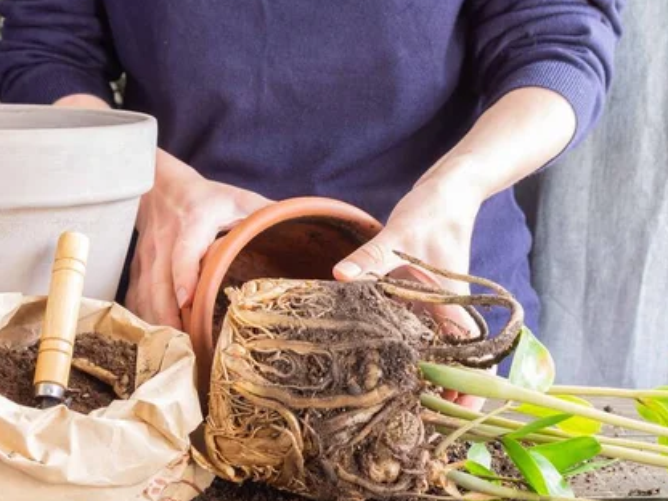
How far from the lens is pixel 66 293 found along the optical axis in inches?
21.4

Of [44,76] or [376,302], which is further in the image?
[44,76]

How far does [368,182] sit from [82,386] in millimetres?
486

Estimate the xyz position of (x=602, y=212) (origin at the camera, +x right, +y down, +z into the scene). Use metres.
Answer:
(0.35, -0.05, 1.26)

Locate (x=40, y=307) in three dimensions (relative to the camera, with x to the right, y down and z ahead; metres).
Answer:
(-0.18, 0.03, 0.59)

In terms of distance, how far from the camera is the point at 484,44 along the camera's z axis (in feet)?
3.10

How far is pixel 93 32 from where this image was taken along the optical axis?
1004mm

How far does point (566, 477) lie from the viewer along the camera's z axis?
57 cm

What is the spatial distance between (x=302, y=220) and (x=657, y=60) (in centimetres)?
72

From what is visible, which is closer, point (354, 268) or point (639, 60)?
point (354, 268)

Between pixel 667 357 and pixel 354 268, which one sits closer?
pixel 354 268

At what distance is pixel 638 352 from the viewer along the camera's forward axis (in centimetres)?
129

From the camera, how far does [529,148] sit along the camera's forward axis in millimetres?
819

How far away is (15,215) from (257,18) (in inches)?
17.4

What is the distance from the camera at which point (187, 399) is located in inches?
20.2

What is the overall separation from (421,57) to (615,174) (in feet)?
1.36

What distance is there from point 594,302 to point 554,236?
0.34 ft

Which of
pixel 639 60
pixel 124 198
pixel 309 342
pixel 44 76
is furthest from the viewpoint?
pixel 639 60

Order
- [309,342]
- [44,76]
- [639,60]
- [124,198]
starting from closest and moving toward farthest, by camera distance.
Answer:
[309,342] < [124,198] < [44,76] < [639,60]

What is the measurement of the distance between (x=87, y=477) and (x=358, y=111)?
1.87 ft

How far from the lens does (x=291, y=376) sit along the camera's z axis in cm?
51

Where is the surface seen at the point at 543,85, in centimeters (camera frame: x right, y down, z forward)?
(18, -14, 86)

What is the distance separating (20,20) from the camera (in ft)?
3.16
